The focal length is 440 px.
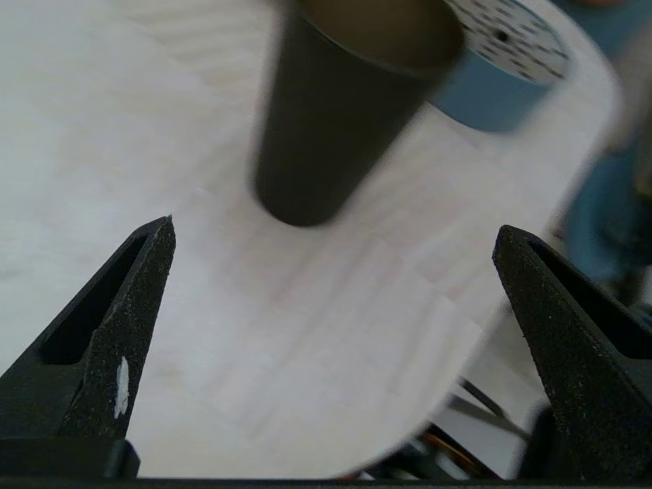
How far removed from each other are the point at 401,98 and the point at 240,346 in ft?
0.448

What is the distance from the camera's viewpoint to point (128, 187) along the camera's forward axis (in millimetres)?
246

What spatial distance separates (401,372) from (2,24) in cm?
34.0

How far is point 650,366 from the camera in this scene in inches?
3.36

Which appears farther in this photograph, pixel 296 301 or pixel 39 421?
pixel 296 301

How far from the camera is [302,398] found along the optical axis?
21.4 centimetres

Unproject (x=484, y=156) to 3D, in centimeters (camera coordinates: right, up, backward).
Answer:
(12.8, 7.1, -36.8)

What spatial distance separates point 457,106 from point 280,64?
21.4 cm

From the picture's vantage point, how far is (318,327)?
23.8cm

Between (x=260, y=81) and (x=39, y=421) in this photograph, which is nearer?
(x=39, y=421)

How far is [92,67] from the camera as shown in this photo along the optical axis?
0.944 ft

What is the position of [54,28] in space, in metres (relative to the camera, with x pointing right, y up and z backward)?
(-0.190, 0.151, -0.296)

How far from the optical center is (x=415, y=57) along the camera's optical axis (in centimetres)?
21.7

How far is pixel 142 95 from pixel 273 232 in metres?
0.133

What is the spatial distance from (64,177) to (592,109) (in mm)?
495

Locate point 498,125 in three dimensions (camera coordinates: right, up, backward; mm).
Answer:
(142, 99, -376)

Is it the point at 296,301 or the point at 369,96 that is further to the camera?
the point at 296,301

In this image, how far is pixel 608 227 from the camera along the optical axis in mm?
860

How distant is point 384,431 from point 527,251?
137 mm

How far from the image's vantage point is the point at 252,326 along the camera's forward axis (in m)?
0.226

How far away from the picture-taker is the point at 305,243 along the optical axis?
26.5 centimetres

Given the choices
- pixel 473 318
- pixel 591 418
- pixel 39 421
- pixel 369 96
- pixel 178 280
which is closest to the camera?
pixel 39 421

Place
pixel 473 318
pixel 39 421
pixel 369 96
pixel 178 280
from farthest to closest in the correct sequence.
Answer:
pixel 473 318, pixel 178 280, pixel 369 96, pixel 39 421
